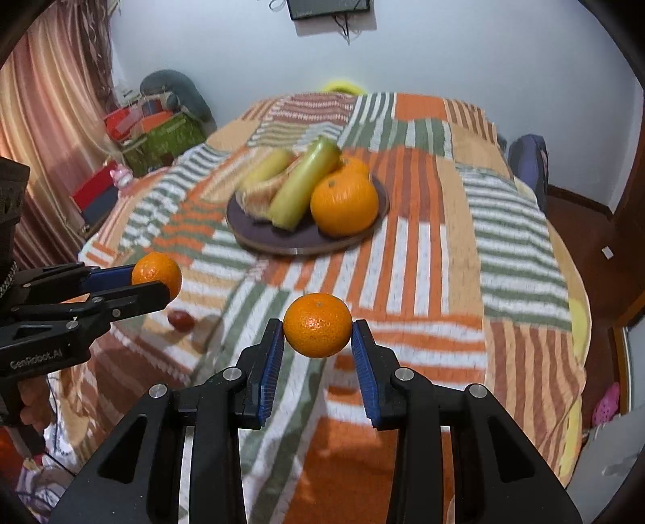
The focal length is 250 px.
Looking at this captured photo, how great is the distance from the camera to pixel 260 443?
5.37 inches

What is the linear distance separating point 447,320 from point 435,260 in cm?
6.5

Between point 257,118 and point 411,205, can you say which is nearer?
point 411,205

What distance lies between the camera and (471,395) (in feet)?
0.198

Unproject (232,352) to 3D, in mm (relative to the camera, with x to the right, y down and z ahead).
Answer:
(-66, 68, 185)

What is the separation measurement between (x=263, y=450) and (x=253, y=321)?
106 millimetres

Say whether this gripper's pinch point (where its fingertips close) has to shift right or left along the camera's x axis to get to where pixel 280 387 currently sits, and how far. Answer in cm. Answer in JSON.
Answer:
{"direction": "left", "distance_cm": 2.7}

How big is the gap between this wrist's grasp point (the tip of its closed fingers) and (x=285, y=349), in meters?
0.064

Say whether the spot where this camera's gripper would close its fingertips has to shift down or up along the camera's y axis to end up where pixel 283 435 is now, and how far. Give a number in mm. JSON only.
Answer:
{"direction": "down", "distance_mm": 78}

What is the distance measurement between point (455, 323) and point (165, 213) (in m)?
0.409

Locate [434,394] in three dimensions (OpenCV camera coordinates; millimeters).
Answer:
(38, 40, 65)

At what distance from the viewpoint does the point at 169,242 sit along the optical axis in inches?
11.74

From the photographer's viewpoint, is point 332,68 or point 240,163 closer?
point 240,163

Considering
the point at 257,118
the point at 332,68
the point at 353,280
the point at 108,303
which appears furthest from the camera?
the point at 332,68

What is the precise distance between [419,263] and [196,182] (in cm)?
39.1

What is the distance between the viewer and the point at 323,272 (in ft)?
0.756

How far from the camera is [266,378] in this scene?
0.079 m

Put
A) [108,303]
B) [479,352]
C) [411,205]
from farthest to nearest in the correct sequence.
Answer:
[411,205] → [479,352] → [108,303]

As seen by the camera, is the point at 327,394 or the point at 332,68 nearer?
the point at 327,394

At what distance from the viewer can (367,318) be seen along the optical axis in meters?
0.199

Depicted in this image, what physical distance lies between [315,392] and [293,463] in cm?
5.6

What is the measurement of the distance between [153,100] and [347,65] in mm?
1208

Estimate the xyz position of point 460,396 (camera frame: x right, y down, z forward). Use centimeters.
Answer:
(4.8, 4.3, 6.5)

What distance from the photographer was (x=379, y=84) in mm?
1015

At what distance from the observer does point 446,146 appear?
1.152 ft

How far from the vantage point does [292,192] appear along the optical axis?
0.802ft

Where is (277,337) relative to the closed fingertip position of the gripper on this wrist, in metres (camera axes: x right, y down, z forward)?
(-0.018, -0.006, -0.025)
